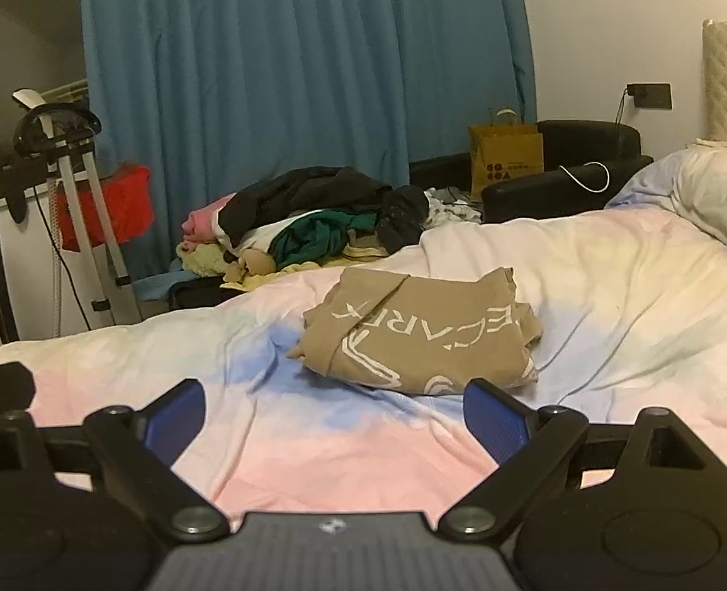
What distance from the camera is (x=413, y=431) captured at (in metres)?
0.381

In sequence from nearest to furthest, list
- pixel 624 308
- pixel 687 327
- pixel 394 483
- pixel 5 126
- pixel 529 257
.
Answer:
pixel 394 483
pixel 687 327
pixel 624 308
pixel 529 257
pixel 5 126

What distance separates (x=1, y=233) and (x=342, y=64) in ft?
4.721

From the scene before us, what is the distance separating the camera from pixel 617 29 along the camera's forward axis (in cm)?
133.4

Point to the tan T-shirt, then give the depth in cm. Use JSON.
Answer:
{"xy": [422, 328], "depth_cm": 48.0}

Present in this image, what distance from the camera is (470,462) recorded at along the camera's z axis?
33.4 cm

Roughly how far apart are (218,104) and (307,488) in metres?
1.480

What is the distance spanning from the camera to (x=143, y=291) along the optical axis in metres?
1.339

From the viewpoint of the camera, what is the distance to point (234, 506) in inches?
12.27

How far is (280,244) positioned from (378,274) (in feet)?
2.402

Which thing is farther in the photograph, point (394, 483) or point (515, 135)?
point (515, 135)

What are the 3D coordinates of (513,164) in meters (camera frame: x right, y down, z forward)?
(0.553, -0.474, 1.617)

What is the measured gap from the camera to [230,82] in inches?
57.35

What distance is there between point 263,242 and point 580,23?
148.0 centimetres

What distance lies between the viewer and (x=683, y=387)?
374 millimetres

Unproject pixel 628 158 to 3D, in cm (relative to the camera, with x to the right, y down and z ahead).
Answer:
(93.7, -46.8, 141.1)

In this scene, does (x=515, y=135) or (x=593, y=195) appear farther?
(x=515, y=135)

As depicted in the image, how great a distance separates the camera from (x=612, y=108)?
152.0 cm
